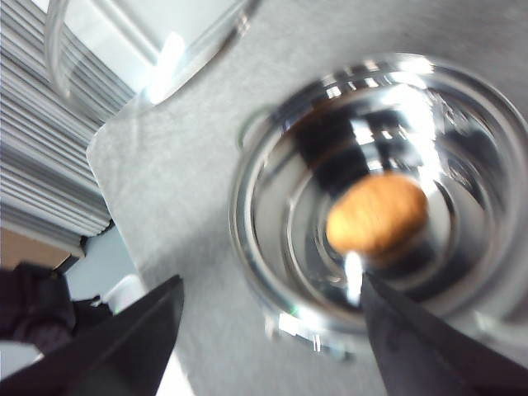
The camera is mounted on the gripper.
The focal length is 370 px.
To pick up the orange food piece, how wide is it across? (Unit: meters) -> 0.063 m.
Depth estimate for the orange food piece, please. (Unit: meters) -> 0.310 m.
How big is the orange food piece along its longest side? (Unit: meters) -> 0.089 m.
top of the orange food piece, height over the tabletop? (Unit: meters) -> 0.105 m.
